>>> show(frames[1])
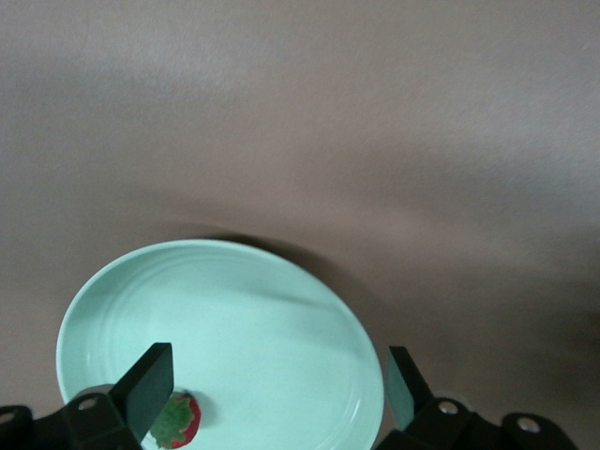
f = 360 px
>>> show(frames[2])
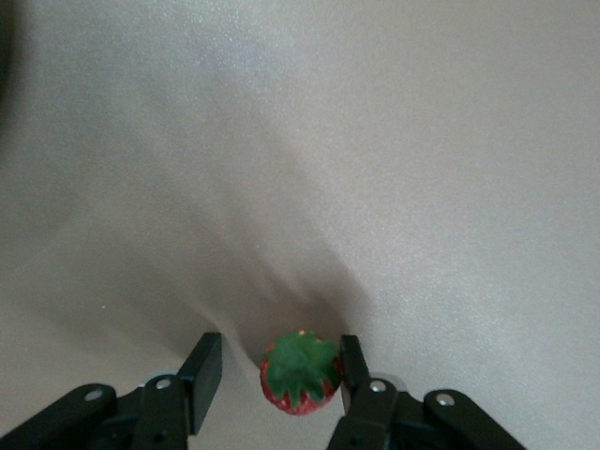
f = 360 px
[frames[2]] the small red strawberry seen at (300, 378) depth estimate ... 13 centimeters
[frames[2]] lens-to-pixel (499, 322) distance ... 16 centimeters
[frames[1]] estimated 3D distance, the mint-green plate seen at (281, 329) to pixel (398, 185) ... 11 centimeters
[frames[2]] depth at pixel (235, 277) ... 15 centimeters
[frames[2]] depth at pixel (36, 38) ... 13 centimeters
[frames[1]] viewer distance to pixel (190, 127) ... 20 centimeters
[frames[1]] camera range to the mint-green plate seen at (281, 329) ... 22 centimeters
